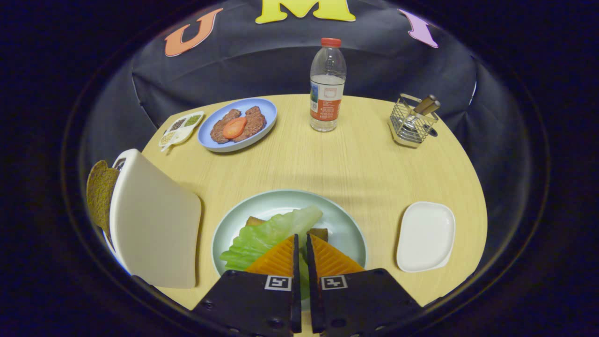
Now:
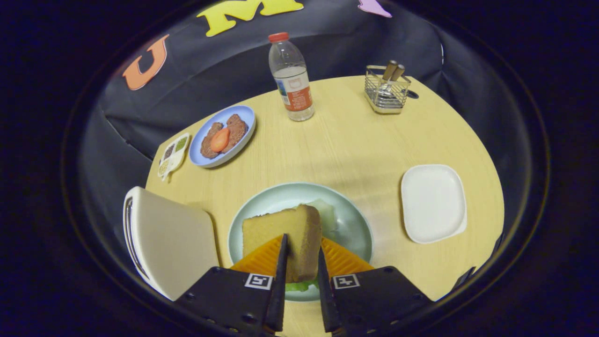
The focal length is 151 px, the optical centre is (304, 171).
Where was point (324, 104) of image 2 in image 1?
[347, 121]
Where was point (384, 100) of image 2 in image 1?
[406, 132]
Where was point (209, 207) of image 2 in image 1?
[202, 192]
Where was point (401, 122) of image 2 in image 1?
[416, 157]
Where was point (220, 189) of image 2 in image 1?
[219, 177]
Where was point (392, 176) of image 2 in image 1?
[396, 207]
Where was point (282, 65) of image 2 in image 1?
[324, 71]
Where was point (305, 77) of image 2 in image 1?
[341, 90]
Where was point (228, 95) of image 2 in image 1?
[255, 86]
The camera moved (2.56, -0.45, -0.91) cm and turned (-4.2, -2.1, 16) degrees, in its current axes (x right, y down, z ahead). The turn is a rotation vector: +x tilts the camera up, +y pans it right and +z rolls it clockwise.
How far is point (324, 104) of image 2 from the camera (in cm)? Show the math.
Same point in image 1: (347, 121)
Lens distortion: too large to triangulate
Depth by eye: about 34.6 cm
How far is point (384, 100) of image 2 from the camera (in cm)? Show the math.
Same point in image 1: (406, 132)
Lens distortion: too large to triangulate
Depth by eye: about 26.3 cm
